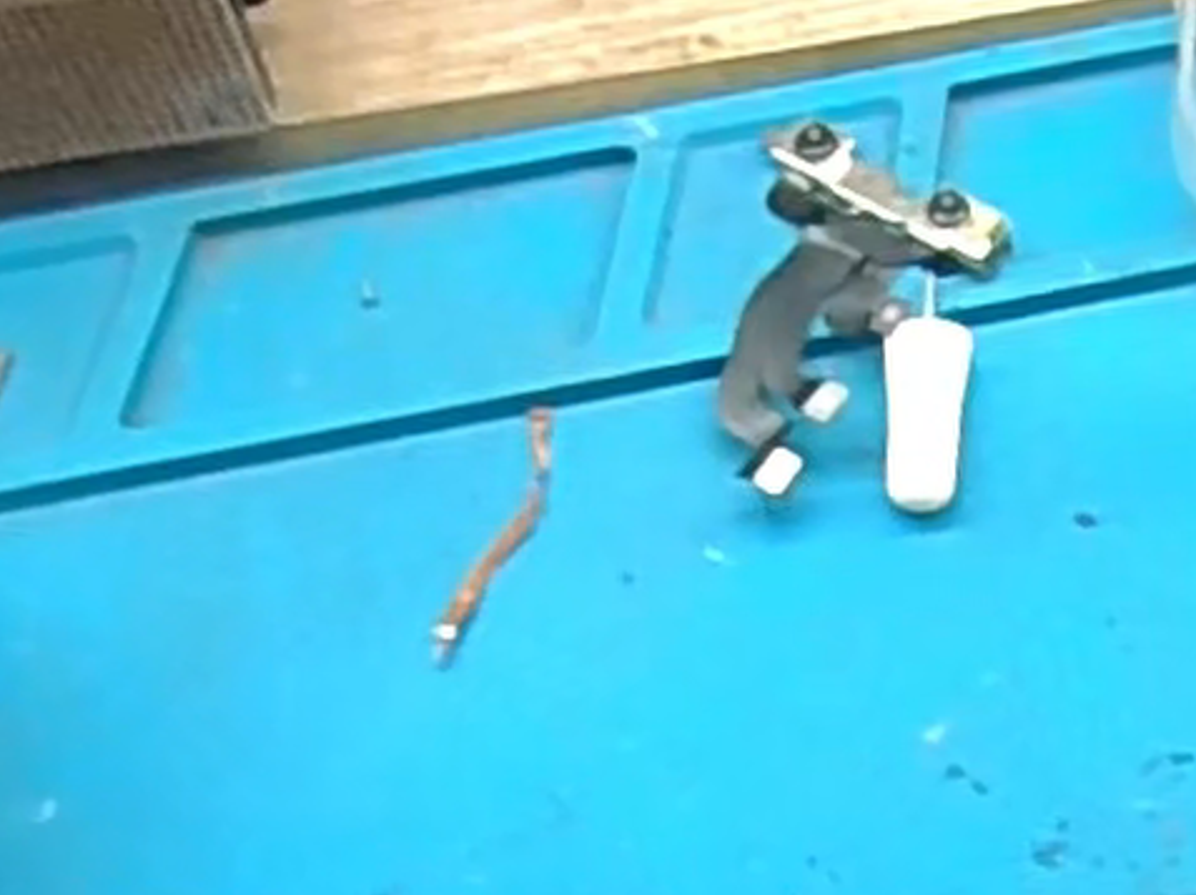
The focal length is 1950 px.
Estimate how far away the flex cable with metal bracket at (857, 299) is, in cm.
24.9
